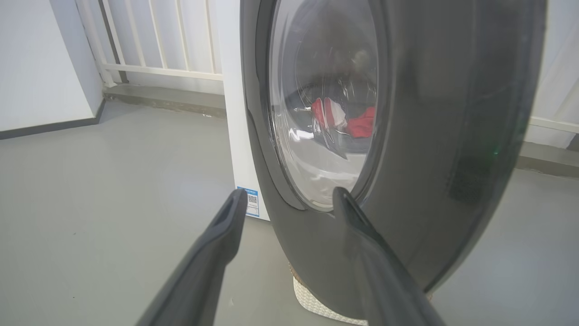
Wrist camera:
(1) what is distance of the surface at (122, 89) to the camera
No need to be exact. Say it as you would aloud.
Solution: One hundred sixty centimetres
(2) Is the surface at (224, 35) more in the foreground than the surface at (149, 123)?
Solution: Yes
(3) Distance from camera to the surface at (182, 112): does it exceed 400 centimetres?
Solution: No
(4) Roughly how far is the surface at (224, 35) from the surface at (225, 174) in the actual scene? No need to be exact. Say it as you would aloud.
Solution: Sixty-three centimetres
(5) Compute the depth of the surface at (225, 174) in camera coordinates. No need to be exact. Say it as you would aloud.
Solution: Ninety-eight centimetres
